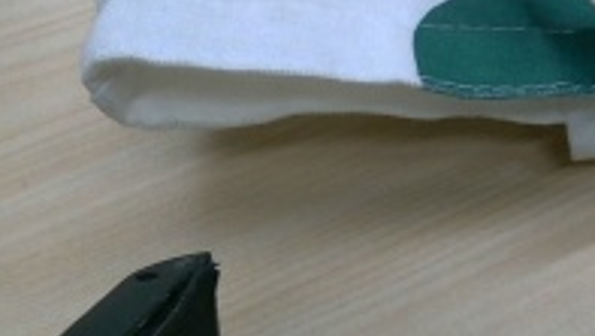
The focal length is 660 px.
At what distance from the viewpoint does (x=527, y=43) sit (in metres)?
0.160

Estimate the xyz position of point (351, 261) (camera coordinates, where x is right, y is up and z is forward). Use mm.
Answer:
(13, -22, 152)

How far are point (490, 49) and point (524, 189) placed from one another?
35 mm

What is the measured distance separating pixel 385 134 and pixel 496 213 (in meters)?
0.037

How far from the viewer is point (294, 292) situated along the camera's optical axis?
0.491ft

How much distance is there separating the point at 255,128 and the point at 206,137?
13mm

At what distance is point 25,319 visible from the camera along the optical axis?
15.8cm

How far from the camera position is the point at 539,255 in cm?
14.4

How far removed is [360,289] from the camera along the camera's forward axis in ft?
0.484

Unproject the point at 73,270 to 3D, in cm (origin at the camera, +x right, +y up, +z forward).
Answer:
(-5.1, -2.5, 16.4)

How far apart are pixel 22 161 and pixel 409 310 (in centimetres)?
11.0

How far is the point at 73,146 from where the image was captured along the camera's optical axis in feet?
0.614

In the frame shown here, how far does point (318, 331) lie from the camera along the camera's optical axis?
14.3 centimetres

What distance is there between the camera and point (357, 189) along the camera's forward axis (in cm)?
16.4

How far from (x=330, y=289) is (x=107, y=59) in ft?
0.231

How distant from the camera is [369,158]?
16.9 centimetres

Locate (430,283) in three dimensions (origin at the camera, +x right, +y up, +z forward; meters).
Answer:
(0.030, -0.026, 0.146)
